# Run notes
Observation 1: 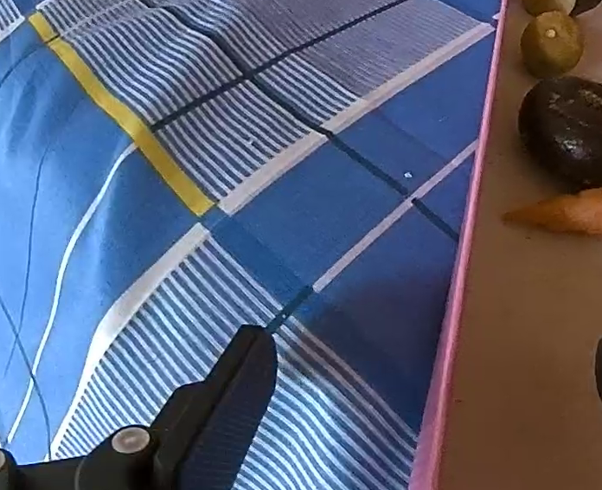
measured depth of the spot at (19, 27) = 22.6 centimetres
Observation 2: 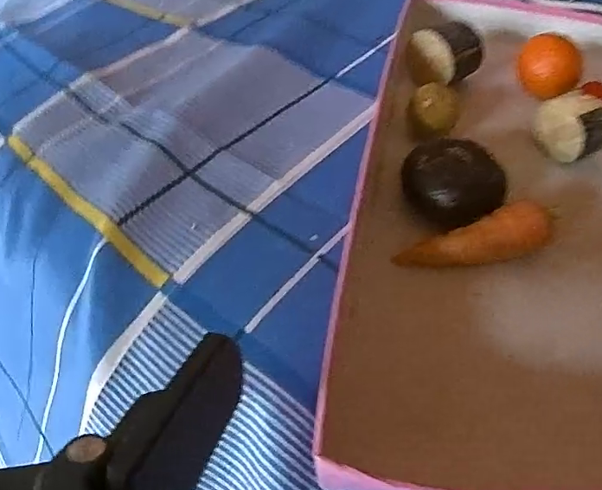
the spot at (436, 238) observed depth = 20.1 centimetres
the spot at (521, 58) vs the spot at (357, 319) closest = the spot at (357, 319)
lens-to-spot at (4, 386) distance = 25.0 centimetres
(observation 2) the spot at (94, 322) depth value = 20.7 centimetres
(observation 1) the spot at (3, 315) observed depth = 20.6 centimetres
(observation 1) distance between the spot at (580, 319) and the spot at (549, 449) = 4.1 centimetres
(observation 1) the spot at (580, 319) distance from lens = 13.7 centimetres
